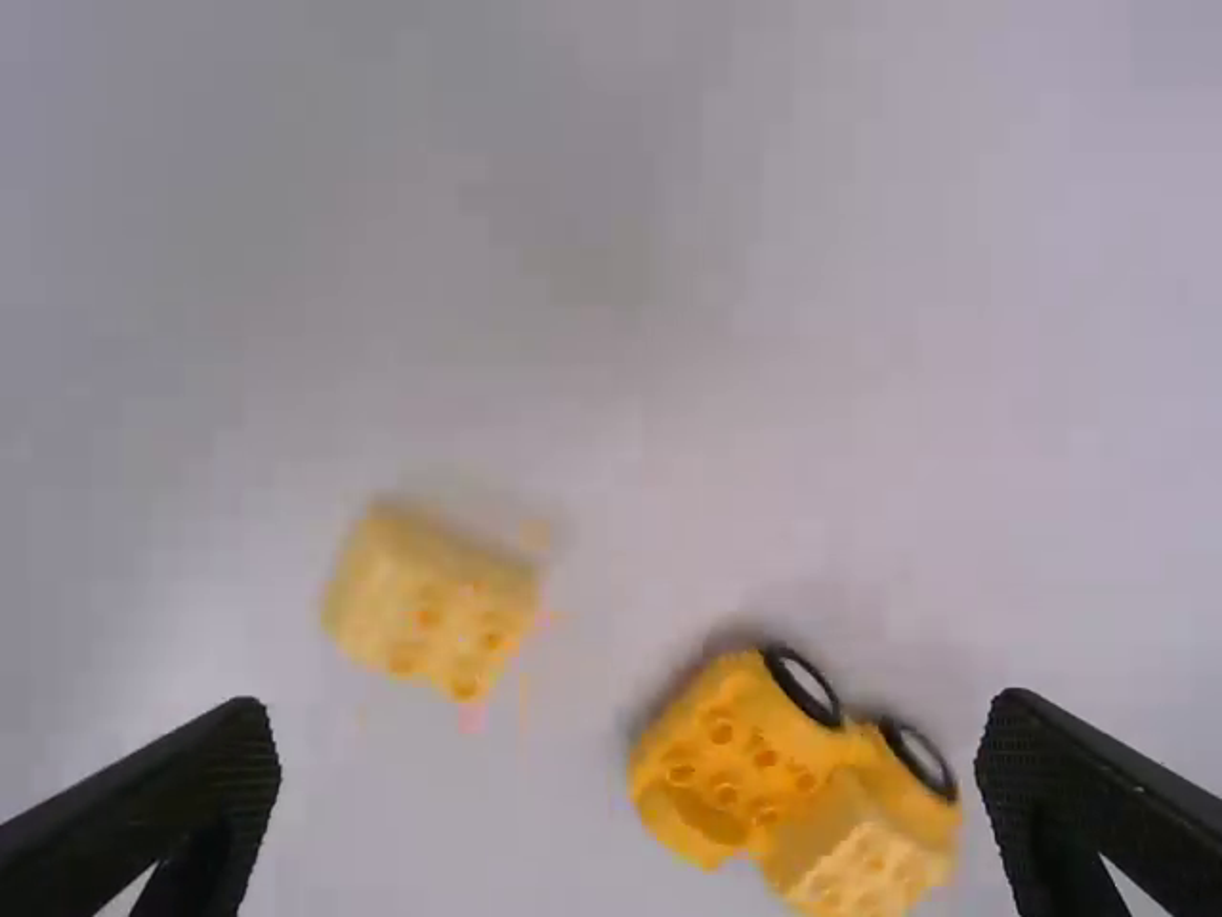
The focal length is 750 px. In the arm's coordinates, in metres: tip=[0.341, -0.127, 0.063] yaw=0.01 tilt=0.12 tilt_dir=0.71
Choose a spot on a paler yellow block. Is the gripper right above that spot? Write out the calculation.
Paler yellow block: pixel (854, 866)
Going straight down, the gripper lands at: (593, 470)
Offset right in the picture: about 0.062 m
Offset up in the picture: about -0.097 m
Picture right, in the arm's axes = (cos(yaw), sin(yaw)) = (cos(0.01), sin(0.01)) = (1.000, 0.010)
Picture up, in the arm's axes = (-sin(yaw), cos(yaw)) = (-0.010, 1.000)
Move = offset right * picture right + offset up * picture up = 0.062 * (1.000, 0.010) + (-0.097) * (-0.010, 1.000) = (0.063, -0.096) m
Goal = tip + move = (0.341, -0.127) + (0.063, -0.096) = (0.404, -0.223) m
Distance to move = sqrt(0.063^2 + (-0.096)^2) = 0.115 m
Lined up (within 0.02 m)? 0.115 >= 0.02, so no
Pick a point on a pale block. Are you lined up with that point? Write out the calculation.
Pale block: pixel (428, 604)
Going straight down, the gripper lands at: (593, 470)
Offset right in the picture: about -0.037 m
Offset up in the picture: about -0.022 m
Picture right, in the arm's axes = (cos(yaw), sin(yaw)) = (cos(0.01), sin(0.01)) = (1.000, 0.010)
Picture up, in the arm's axes = (-sin(yaw), cos(yaw)) = (-0.010, 1.000)
Move = offset right * picture right + offset up * picture up = -0.037 * (1.000, 0.010) + (-0.022) * (-0.010, 1.000) = (-0.037, -0.022) m
Goal = tip + move = (0.341, -0.127) + (-0.037, -0.022) = (0.304, -0.149) m
Distance to move = sqrt((-0.037)^2 + (-0.022)^2) = 0.043 m
Lined up (within 0.02 m)? 0.043 >= 0.02, so no
